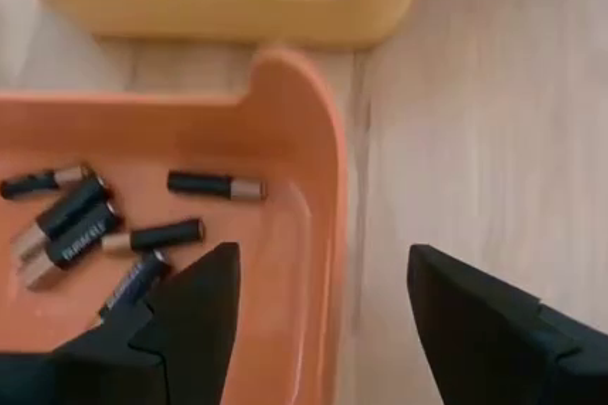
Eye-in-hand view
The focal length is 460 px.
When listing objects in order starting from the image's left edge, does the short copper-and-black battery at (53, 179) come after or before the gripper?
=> Before
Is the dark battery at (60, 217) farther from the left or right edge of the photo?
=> Right
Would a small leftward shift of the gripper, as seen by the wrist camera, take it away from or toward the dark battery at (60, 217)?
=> Toward
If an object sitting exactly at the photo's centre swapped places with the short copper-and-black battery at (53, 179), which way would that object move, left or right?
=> Left
